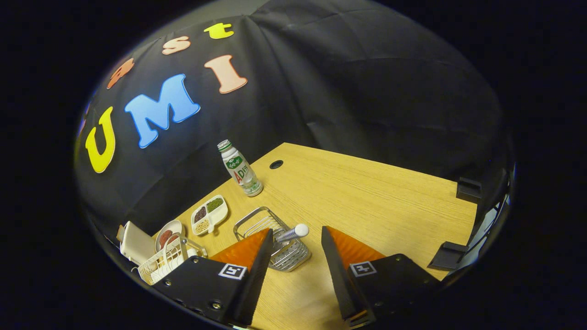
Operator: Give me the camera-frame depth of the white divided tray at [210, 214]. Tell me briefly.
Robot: Close to 38.4 cm.
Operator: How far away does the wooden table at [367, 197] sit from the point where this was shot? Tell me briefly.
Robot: Maybe 28.8 cm.
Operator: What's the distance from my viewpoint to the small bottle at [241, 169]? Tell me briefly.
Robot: 36.3 cm from the camera.
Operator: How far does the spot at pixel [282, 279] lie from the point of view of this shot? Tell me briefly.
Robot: Roughly 18.6 cm from the viewpoint.
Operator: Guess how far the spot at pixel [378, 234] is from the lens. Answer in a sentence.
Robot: I'd say 20.5 cm.
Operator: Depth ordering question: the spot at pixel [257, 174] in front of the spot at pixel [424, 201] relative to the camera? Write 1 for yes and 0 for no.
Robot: 0
